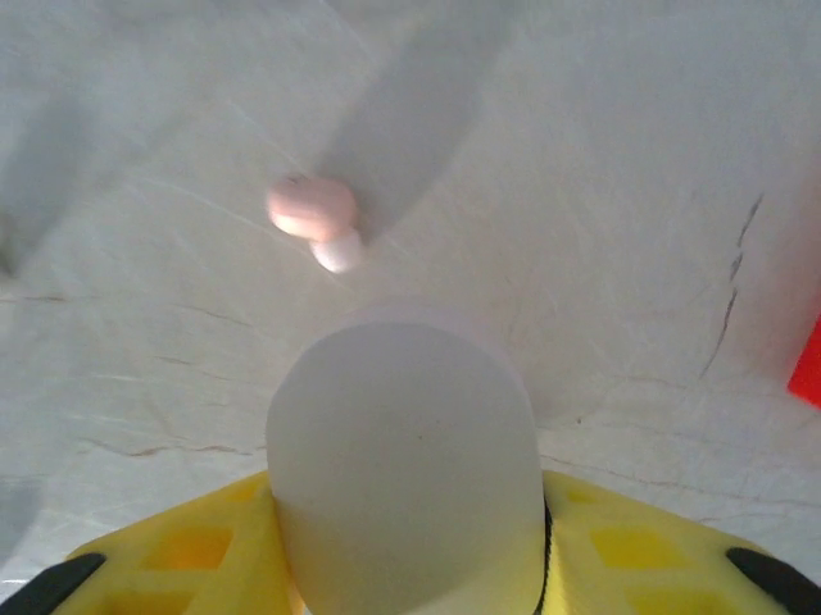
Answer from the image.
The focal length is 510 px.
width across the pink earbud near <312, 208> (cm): 1.6
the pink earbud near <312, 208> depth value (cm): 12.2
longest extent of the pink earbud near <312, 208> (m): 0.026
